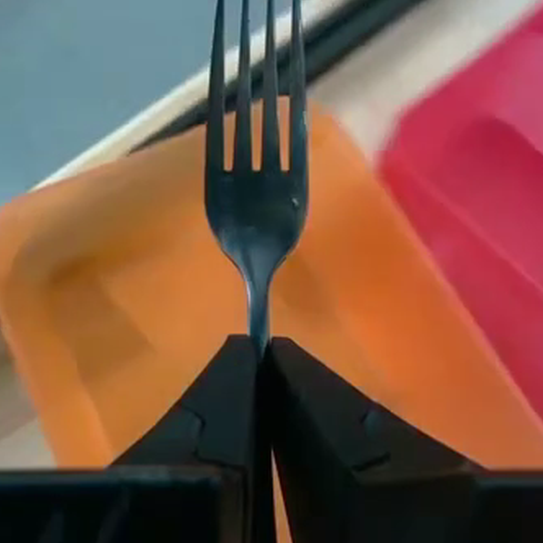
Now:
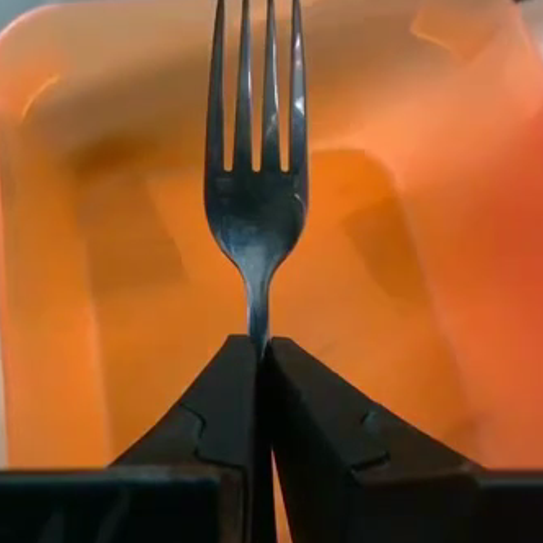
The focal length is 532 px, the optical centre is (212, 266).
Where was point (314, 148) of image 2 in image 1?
hidden
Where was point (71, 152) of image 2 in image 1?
[43, 280]
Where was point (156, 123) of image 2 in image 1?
[102, 239]
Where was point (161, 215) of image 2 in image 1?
[121, 303]
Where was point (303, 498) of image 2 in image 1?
on the gripper
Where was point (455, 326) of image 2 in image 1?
[359, 330]
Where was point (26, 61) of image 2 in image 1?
[5, 238]
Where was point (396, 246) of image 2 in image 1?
[303, 279]
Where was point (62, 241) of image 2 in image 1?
[53, 347]
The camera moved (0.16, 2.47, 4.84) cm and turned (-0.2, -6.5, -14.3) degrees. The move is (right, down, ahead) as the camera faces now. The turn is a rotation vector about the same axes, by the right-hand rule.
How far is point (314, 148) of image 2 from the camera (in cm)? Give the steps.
Same point in image 1: hidden, so can't triangulate
Depth ~ 17.8 cm
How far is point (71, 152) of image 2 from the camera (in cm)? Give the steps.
Same point in image 1: (43, 280)
Lens distortion: small
Without the rotation = (43, 280) rotated by (0.2, 6.5, 14.3) degrees = (109, 244)
Disparity in y = 244 - 152 = 92 px
Pixels from centre = 244 - 266 = -22 px
Depth = (focal length * move down - pixels from centre * move ahead) / disparity = (532 * 2.47 - (-22) * 4.84) / 92 = (1314.04 - (-106.48)) / 92 = 1420.52 / 92 = 15.4 cm
